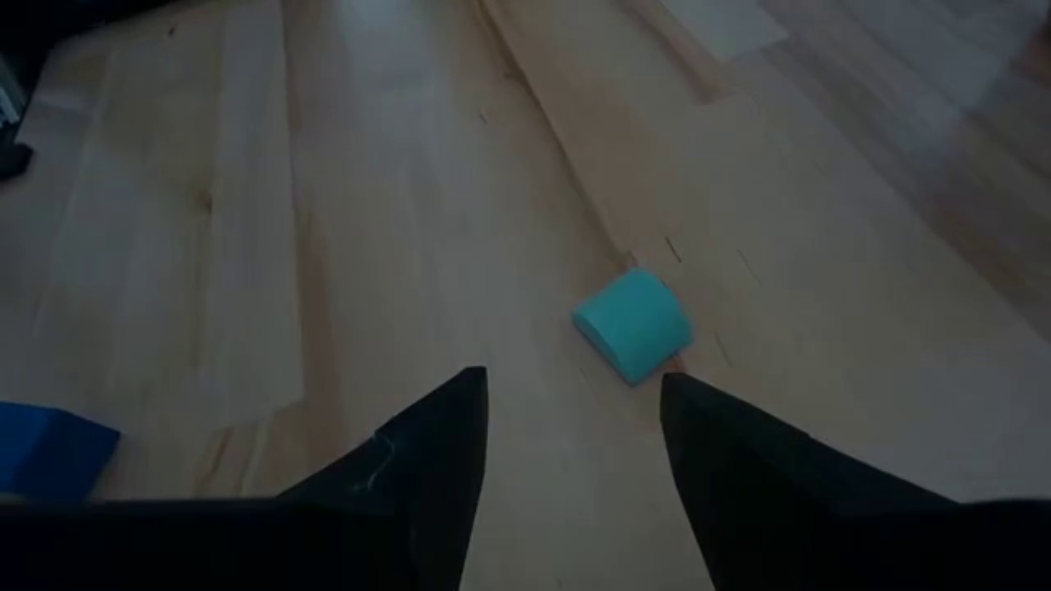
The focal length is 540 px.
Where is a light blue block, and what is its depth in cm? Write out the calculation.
Location: (633, 324)
Opposite edges: (606, 287), (664, 361)
Span in pixels = √((664 - 606)² + (361 - 287)²) = 94 px
Real span ≈ 3.3 cm
Distance from the camera = focal length · real span / span in pixels = 540 · 3.3 / 94 = 19.0 cm
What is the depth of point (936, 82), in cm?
24.0
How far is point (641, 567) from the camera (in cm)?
16.0
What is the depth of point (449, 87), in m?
0.308
